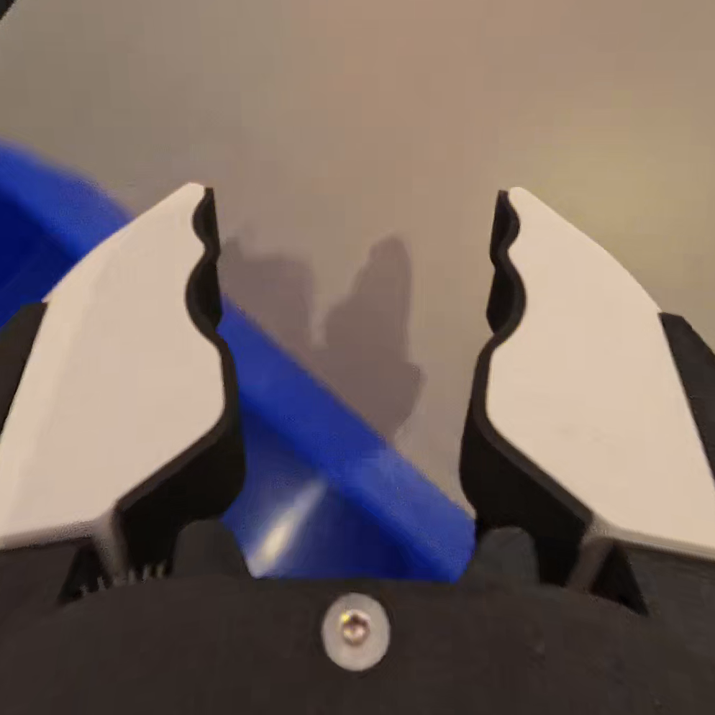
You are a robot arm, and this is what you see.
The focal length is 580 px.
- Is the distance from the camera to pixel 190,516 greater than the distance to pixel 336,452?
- No
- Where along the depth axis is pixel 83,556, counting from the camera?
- It's 6.6 centimetres away.
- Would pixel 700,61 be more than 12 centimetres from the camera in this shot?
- Yes
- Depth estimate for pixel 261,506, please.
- Looks like 30.8 centimetres.
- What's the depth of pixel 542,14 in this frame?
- I'd say 24.6 centimetres.
